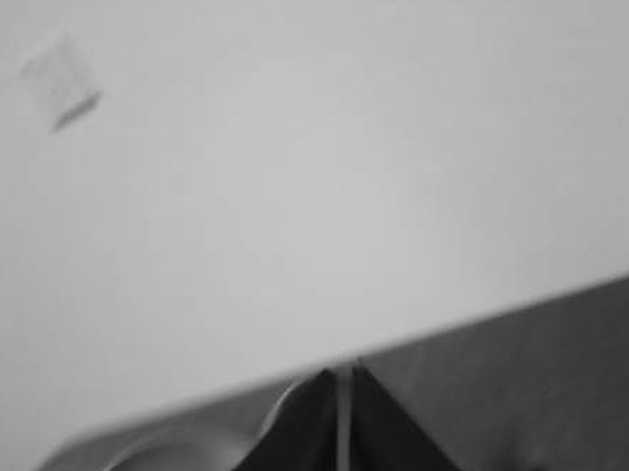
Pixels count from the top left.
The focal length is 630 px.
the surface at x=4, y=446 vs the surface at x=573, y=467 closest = The surface at x=573, y=467.
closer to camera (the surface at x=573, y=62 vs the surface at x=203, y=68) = The surface at x=573, y=62.
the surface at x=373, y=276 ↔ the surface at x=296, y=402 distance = 0.727 metres.
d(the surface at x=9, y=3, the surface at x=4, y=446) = 0.744 metres.
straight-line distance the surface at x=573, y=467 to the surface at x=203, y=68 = 0.608 metres.
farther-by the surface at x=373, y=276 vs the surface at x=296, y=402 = 0.722 metres.
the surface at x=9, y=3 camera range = 0.859 metres.
